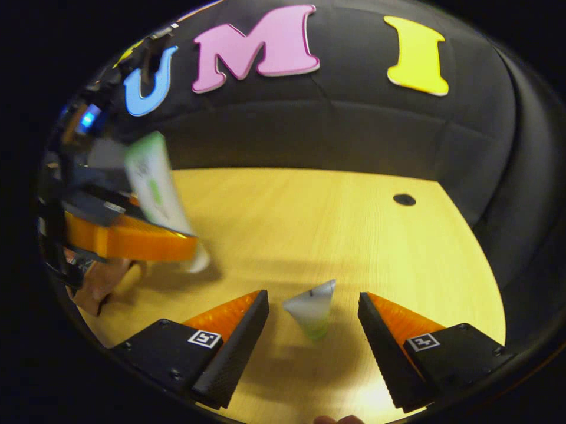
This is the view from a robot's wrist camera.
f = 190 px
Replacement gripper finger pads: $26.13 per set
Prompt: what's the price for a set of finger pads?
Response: $26.13

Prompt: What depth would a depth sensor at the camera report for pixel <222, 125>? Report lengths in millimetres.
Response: 509

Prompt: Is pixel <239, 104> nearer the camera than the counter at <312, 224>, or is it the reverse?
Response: counter at <312, 224>

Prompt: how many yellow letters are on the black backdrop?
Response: one

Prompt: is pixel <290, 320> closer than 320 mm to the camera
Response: yes

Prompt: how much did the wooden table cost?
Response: can't tell from the photo

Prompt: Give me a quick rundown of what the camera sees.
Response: A wide-angle view looks over a light wood tabletop, with a gripper's two black and orange fingers at the bottom and a small white and green item between them. On the left, a blurry orange and black gripper is near a white and green tube-like object, with part of a hand below. Colorful letters are stuck on a black surface at the back.

